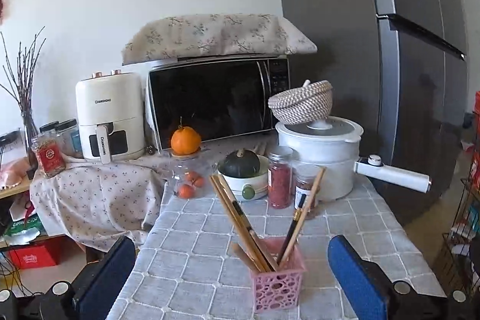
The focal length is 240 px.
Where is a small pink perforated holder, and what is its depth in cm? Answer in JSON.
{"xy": [277, 283], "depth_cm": 30.0}
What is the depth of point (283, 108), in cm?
57.4
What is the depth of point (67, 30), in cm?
68.9
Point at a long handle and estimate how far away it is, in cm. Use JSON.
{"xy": [396, 175], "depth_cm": 47.4}
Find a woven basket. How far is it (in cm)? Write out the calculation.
Position in the image: (300, 102)
Endpoints: (298, 87), (304, 123)
Size in the image = √((304 − 298)² + (123 − 87)²) = 36 px
True size ≈ 8.7 cm
Depth = focal length × true size ÷ size in the image = 240 × 8.7 ÷ 36 = 58.0 cm
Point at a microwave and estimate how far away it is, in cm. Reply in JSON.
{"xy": [218, 98], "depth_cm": 69.7}
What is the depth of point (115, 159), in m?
0.703
